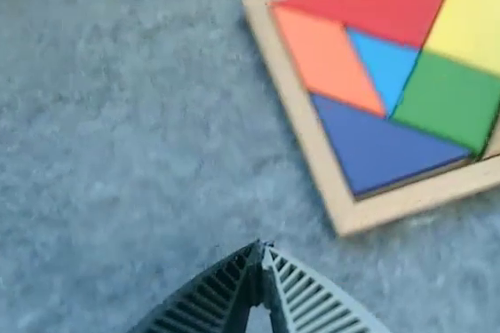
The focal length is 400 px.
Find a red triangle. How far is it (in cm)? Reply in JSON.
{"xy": [393, 8], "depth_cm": 17.4}
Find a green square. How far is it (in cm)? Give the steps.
Pixel: (450, 100)
Opposite edges: (408, 82), (494, 119)
Apparent size = √((494 - 408)² + (119 - 82)²) = 94 px
True size ≈ 3.6 cm
Depth = focal length × true size / apparent size = 400 × 3.6 / 94 = 15.3 cm
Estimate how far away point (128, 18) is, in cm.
19.5
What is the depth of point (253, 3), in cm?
18.2
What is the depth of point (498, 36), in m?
0.17
